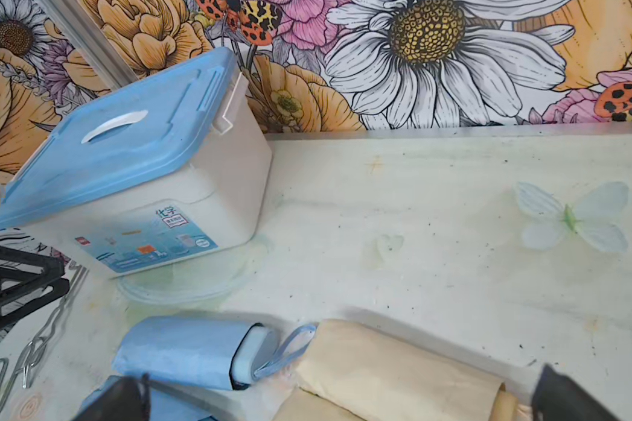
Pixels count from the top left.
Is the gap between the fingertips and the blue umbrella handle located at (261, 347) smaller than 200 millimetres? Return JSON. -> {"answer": false}
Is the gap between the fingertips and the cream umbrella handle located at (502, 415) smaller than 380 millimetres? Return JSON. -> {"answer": true}
